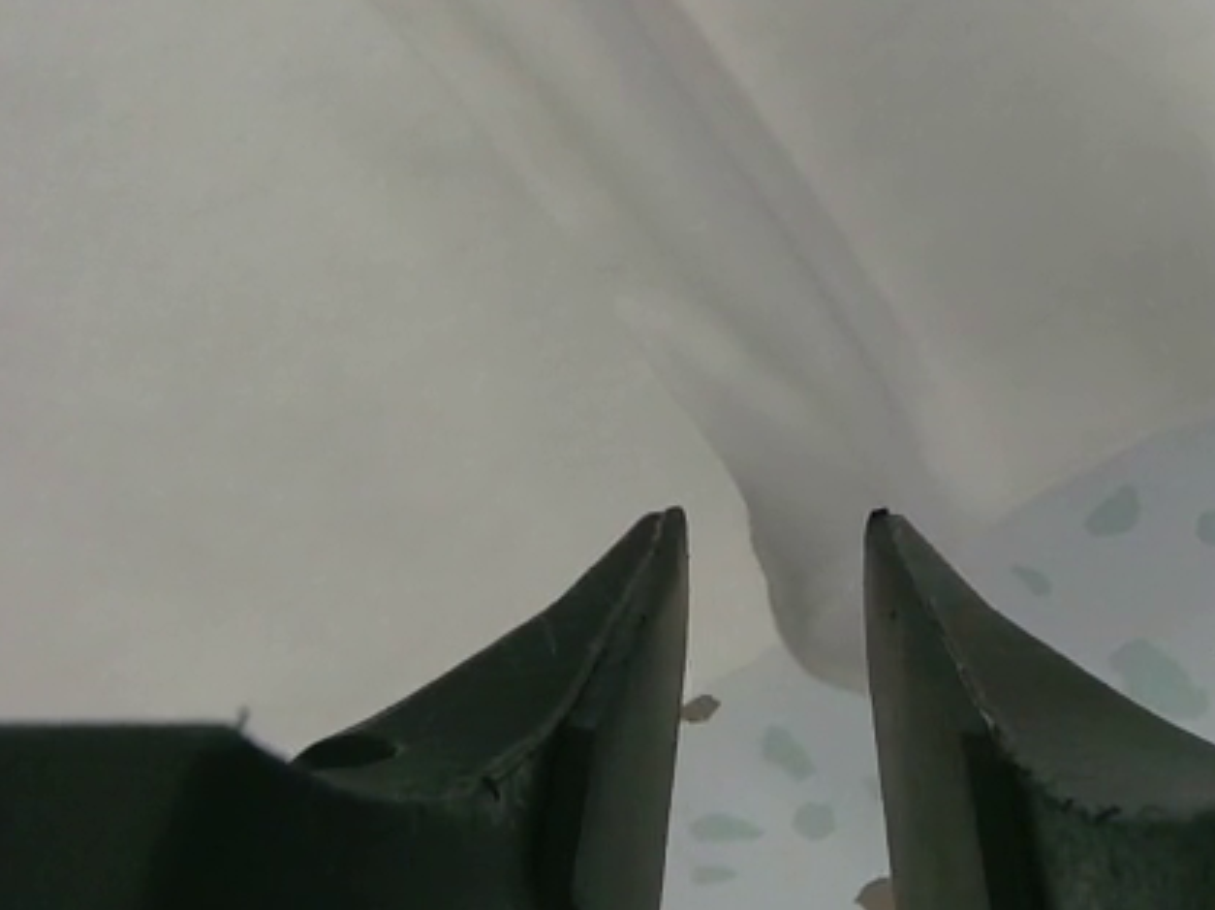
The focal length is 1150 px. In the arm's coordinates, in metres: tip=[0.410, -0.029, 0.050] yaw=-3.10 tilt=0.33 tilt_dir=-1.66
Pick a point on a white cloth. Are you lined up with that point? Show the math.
White cloth: pixel (853, 4)
Going straight down, the gripper lands at: (763, 385)
Offset right in the image ~ 0.012 m
Offset up in the image ~ 0.059 m
Image right, in the arm's axes = (cos(yaw), sin(yaw)) = (cos(-3.10), sin(-3.10)) = (-0.999, -0.042)
Image up, in the arm's axes = (-sin(yaw), cos(yaw)) = (0.042, -0.999)
Move = offset right * image right + offset up * image up = 0.012 * (-0.999, -0.042) + 0.059 * (0.042, -0.999) = (-0.010, -0.059) m
Goal = tip + move = (0.410, -0.029) + (-0.010, -0.059) = (0.400, -0.088) m
Distance to move = sqrt((-0.010)**2 + (-0.059)**2) = 0.060 m
Lined up (within 0.02 m)? 0.060 >= 0.02, so no
